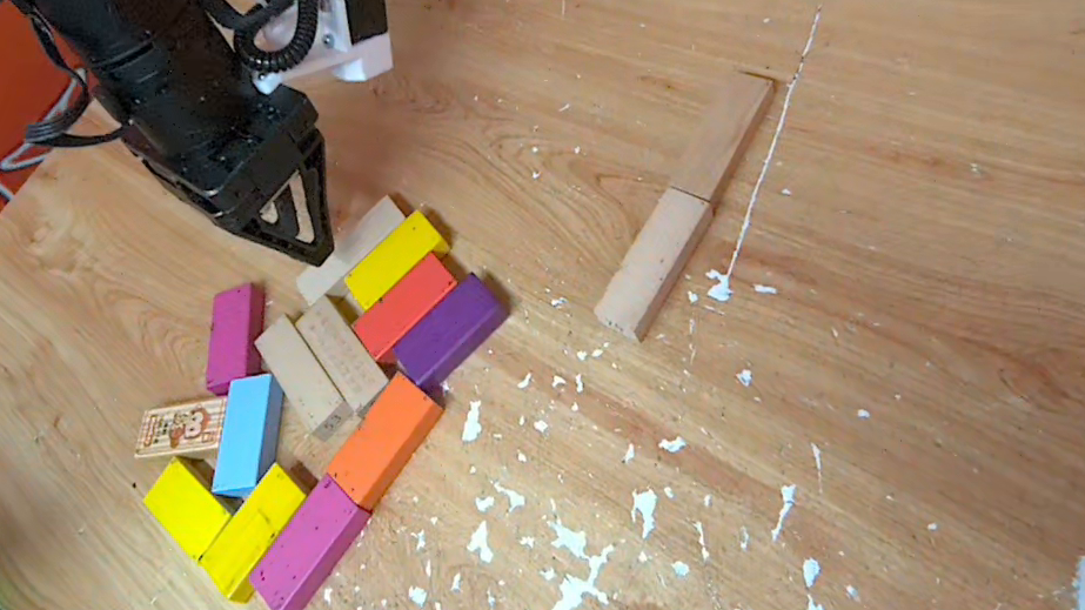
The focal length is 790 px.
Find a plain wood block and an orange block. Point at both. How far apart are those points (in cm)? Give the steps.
Plain wood block: pixel (658, 254), depth: about 40.1 cm
Orange block: pixel (400, 421), depth: about 40.9 cm
Gap across the image: about 15.5 cm
Depth gap = 40.9 - 40.1 = 0.8 cm
Straight-line distance = sqrt(gap across the image^2 + depth gap^2) = sqrt(15.5^2 + 0.8^2) = 15.5 cm
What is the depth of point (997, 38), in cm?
40.4
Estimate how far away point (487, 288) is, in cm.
44.5
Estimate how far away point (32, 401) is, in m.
0.54
